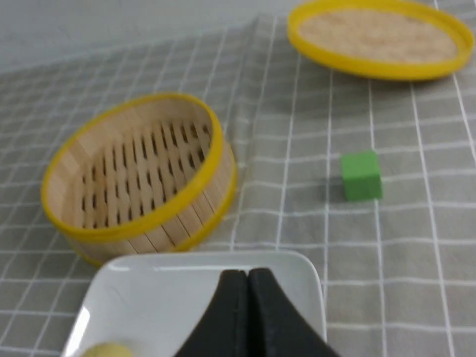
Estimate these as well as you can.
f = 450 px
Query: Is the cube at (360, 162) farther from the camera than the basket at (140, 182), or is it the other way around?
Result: The basket, it's more distant.
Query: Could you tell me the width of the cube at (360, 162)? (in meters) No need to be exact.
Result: About 0.04 meters, judging by the image.
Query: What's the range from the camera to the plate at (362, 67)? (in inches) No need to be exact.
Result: 20 inches or so.
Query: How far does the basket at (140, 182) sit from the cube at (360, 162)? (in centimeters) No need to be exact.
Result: Close to 25 centimeters.
